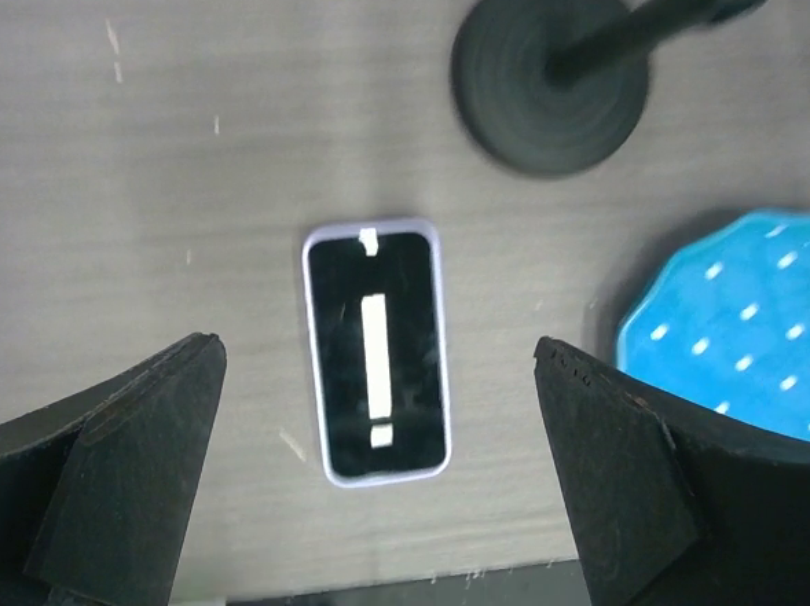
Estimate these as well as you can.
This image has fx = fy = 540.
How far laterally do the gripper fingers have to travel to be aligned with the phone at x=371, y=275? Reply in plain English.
0.006 metres left, approximately.
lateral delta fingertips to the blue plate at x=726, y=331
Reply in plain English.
Probably 0.211 metres right.
